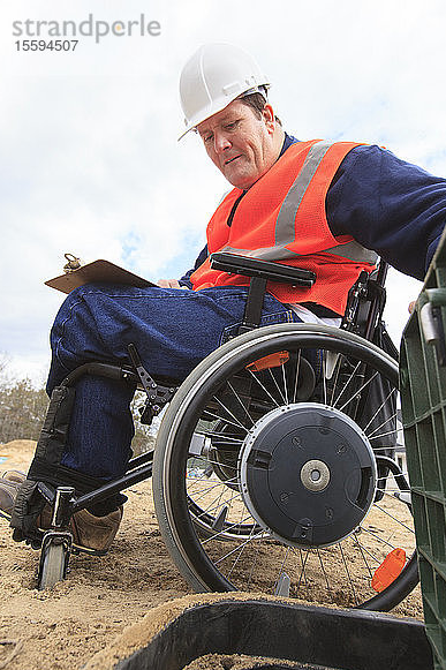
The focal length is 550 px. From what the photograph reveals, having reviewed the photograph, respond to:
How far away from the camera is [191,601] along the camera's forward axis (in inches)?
42.5

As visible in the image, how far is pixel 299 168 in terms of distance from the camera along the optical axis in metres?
1.85

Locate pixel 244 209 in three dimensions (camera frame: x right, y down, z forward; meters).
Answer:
(0.08, -0.46, 2.01)

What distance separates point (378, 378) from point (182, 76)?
4.53 ft

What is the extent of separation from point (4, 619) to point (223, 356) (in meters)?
0.79

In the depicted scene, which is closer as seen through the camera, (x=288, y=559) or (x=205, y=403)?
(x=205, y=403)

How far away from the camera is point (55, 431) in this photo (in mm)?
1705

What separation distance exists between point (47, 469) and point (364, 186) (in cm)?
127

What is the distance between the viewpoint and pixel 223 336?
1748 millimetres

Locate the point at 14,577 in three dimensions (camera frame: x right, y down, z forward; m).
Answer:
(-0.62, 0.72, 1.63)

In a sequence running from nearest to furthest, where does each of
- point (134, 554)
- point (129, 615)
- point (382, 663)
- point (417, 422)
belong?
point (417, 422)
point (382, 663)
point (129, 615)
point (134, 554)

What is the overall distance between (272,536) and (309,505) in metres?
0.14

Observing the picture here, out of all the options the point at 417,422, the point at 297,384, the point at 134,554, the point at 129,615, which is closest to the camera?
the point at 417,422

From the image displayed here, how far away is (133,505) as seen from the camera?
3474 millimetres

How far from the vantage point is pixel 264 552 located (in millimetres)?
2292

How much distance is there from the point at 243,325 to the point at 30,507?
2.75ft

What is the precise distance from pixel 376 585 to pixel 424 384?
953 mm

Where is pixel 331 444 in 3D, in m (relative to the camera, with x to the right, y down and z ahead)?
(0.29, 0.29, 1.49)

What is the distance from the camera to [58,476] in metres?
1.69

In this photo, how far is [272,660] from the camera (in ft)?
3.46

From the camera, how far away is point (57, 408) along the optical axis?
5.63ft

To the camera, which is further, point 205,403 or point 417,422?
point 205,403

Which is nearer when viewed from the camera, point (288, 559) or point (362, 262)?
point (362, 262)
